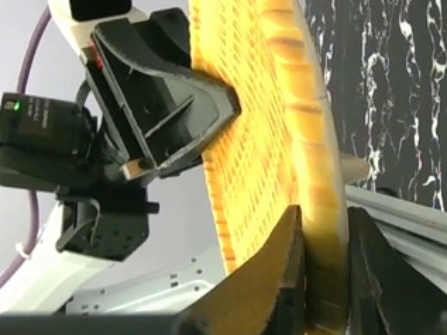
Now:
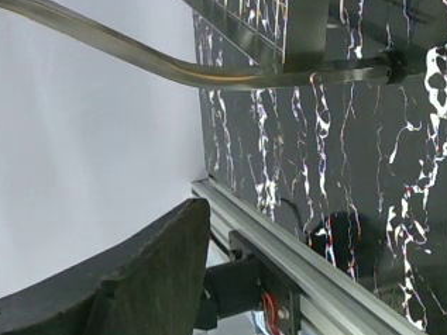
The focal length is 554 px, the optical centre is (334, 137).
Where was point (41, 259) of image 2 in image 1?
hidden
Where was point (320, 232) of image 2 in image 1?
[428, 181]
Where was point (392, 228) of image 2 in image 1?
out of view
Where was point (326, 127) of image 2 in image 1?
[442, 68]
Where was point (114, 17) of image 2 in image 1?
hidden
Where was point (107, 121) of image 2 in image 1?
hidden
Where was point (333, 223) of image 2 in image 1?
[444, 164]
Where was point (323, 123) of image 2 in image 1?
[439, 65]
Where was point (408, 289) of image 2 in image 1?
out of view
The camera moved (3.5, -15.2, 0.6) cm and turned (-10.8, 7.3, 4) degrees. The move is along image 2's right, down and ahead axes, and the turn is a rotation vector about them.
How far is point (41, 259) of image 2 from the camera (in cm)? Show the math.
Same point in image 1: hidden, so can't triangulate
Depth by eye ≈ 84.0 cm
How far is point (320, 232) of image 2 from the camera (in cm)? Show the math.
Same point in image 1: (428, 181)
Lens distortion: small
Without the rotation = (428, 181) rotated by (10.8, -7.3, -4) degrees = (356, 72)
Disparity in y = 72 - 232 = -160 px
Pixels from centre = 72 - 137 = -65 px
Depth = (focal length × move down - pixels from centre × move ahead) / disparity = (554 × (-15.2) - (-65) × 0.6) / (-160) = (-8420.8 - (-39)) / (-160) = -8381.8 / (-160) = 52.4 cm
